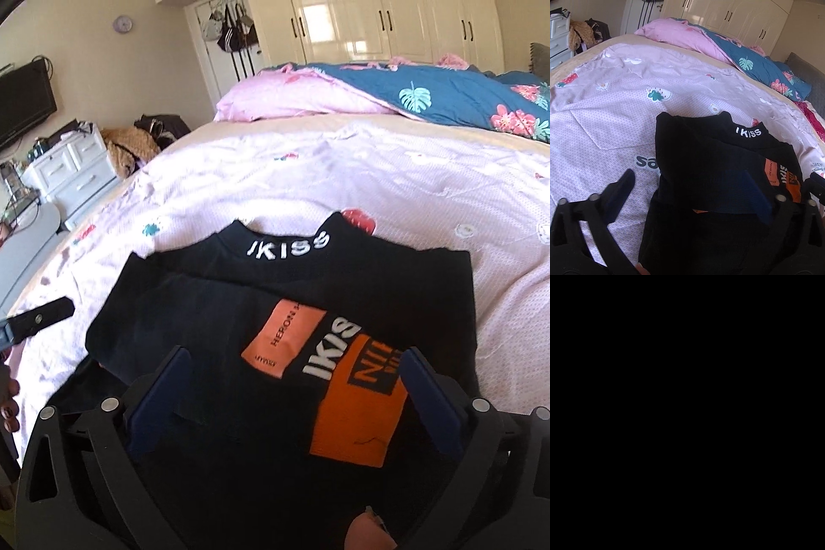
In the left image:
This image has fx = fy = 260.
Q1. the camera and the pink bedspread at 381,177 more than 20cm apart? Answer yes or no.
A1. yes

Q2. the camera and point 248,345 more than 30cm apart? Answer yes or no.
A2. no

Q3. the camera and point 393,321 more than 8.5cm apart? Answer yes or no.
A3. yes

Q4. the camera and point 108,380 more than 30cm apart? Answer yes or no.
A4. no

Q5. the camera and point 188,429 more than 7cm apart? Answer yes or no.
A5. yes

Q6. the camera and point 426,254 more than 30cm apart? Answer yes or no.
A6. no

